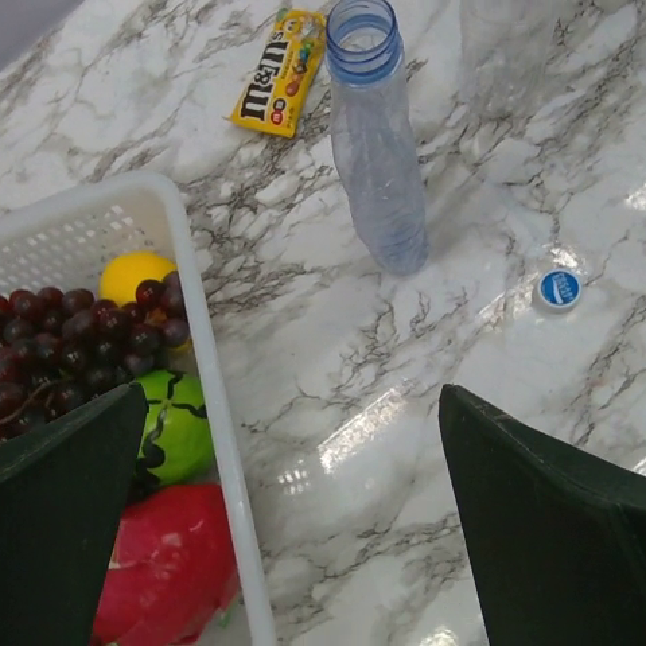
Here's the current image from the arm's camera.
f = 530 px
Prompt: The tiny cap at (557, 288) is where the bottle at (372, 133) has to end up. Which way does it move, left or right?
Response: right

Prompt: Down or up in the picture: which way must the tiny cap at (557, 288) go to end up at the bottle?
Response: up

Prompt: Is the tiny cap at (557, 288) more than 7cm wide? (Y/N)
Response: N

